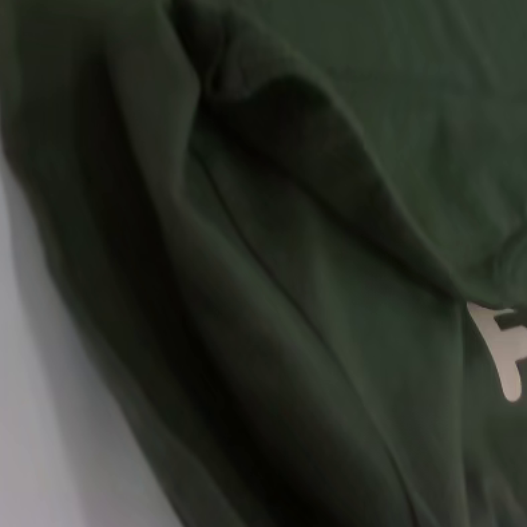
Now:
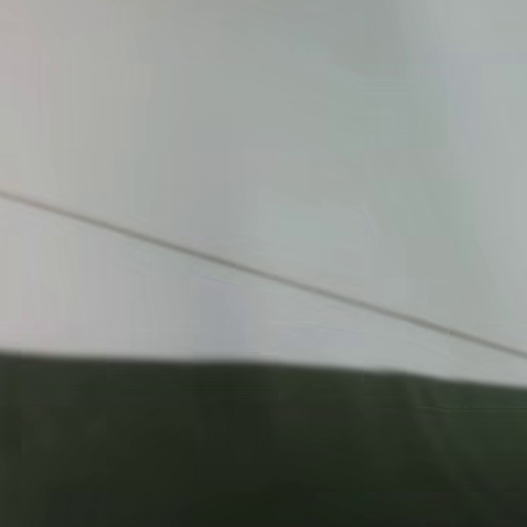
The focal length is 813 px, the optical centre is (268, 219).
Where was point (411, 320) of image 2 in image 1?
out of view
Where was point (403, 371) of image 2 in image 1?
out of view
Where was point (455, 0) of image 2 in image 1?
out of view
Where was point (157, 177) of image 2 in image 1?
out of view
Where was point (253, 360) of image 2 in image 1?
out of view
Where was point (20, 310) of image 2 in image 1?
out of view
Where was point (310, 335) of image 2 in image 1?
out of view
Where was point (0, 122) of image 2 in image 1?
out of view
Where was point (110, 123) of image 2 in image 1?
out of view
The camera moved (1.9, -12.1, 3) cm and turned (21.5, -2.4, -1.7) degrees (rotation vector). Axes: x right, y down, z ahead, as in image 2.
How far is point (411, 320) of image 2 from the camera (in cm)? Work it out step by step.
Match in image 1: out of view, so can't triangulate
Estimated depth ≈ 47.1 cm
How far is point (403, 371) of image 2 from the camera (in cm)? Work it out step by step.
Match in image 1: out of view, so can't triangulate
Estimated depth ≈ 43.8 cm
